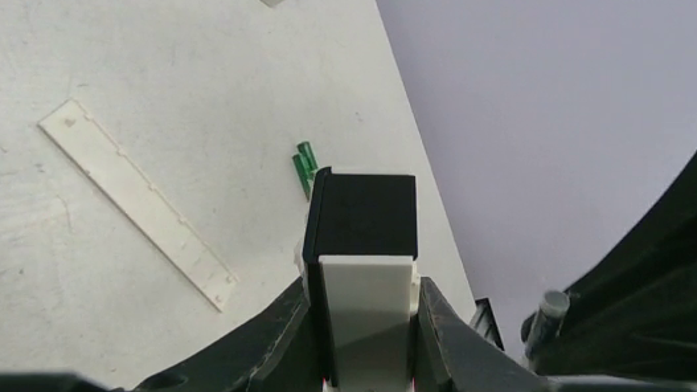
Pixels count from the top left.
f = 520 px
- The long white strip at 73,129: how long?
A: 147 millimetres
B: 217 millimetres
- A
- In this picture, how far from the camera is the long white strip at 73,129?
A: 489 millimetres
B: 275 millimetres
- B
